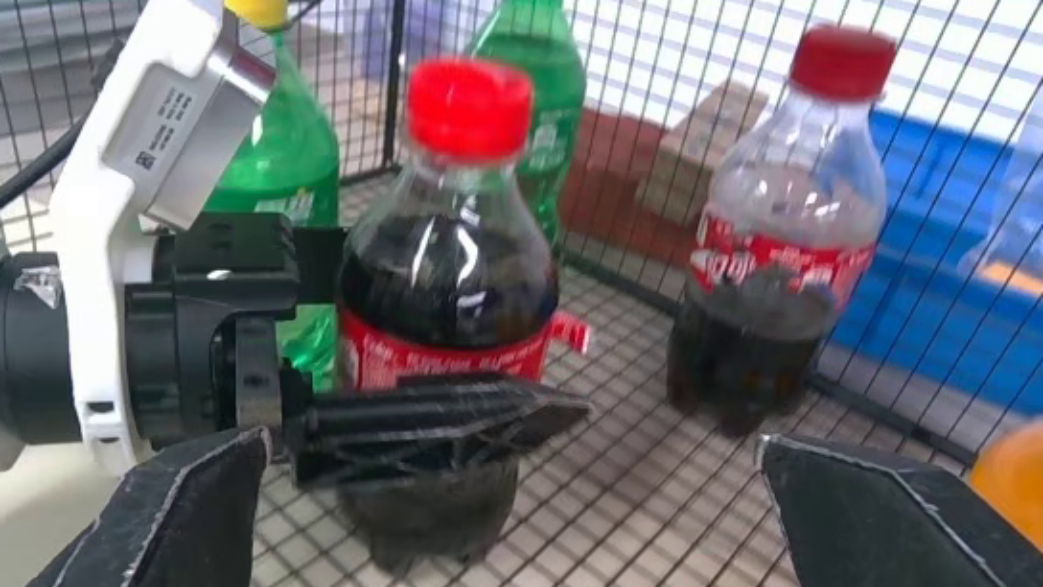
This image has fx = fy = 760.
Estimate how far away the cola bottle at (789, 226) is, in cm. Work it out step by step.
Real size ~ 15.8 cm
Opposite edges: (722, 428), (855, 30)
Apparent size = sqrt((855 - 722)**2 + (428 - 30)**2) = 420 px
Depth = focal length * real size / apparent size = 760 * 15.8 / 420 = 28.6 cm
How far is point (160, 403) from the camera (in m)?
0.174
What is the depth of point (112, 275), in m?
0.160
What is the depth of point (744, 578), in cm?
26.3
